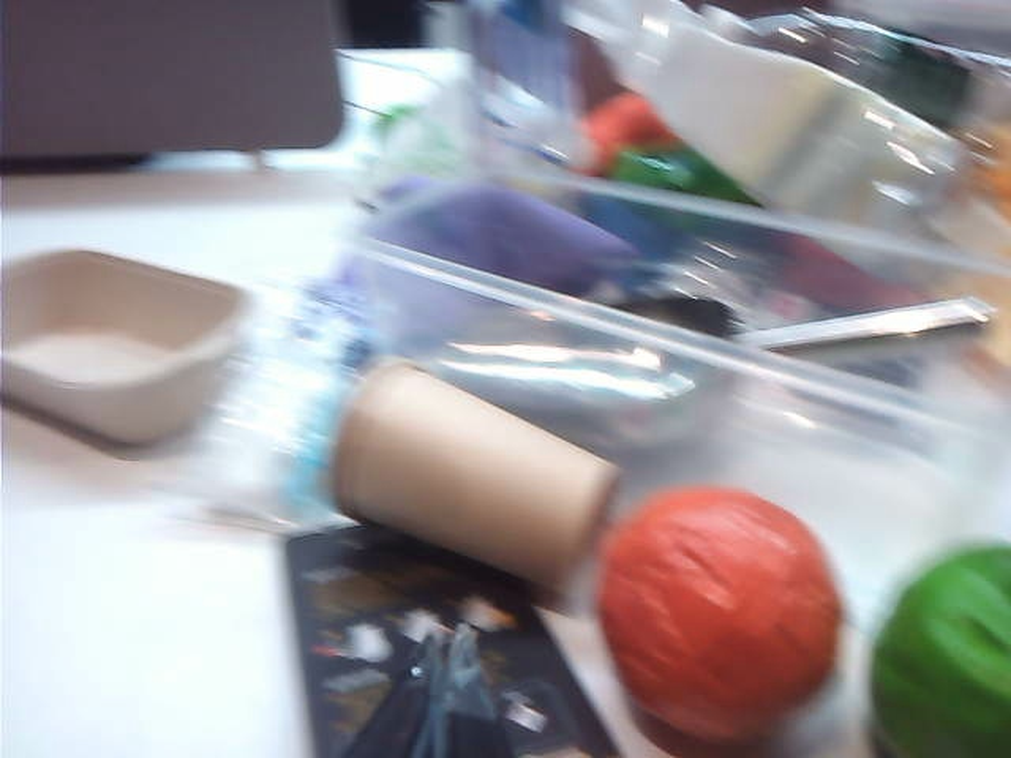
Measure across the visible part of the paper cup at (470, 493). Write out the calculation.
Physical span ≈ 5.7 cm
Endpoints: (446, 548), (507, 413)
Span in pixels = √((507 - 446)² + (548 - 413)²) = 148 px
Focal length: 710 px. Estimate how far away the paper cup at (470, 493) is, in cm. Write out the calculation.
Depth = focal length × physical span / span in pixels = 710 × 5.7 / 148 = 27.3 cm
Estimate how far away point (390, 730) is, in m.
0.079
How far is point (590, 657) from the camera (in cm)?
25.9
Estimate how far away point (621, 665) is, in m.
0.220
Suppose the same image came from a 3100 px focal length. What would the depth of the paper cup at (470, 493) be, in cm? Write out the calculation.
Depth = focal length × physical span / span in pixels = 3100 × 5.7 / 148 = 119.4 cm
